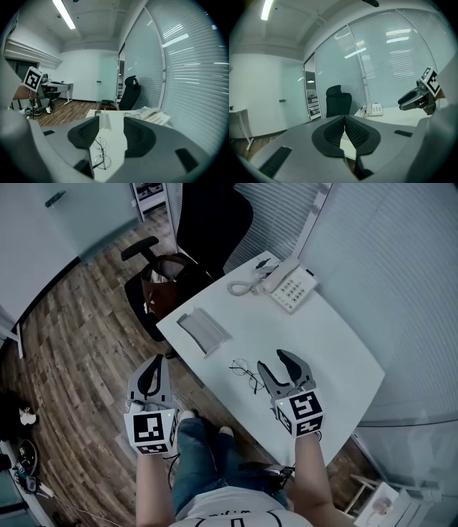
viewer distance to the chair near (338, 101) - 81.2 cm
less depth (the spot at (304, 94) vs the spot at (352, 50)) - the spot at (352, 50)
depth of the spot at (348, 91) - 89.7 cm
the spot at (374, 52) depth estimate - 62.3 cm
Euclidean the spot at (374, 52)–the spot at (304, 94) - 241.4 cm
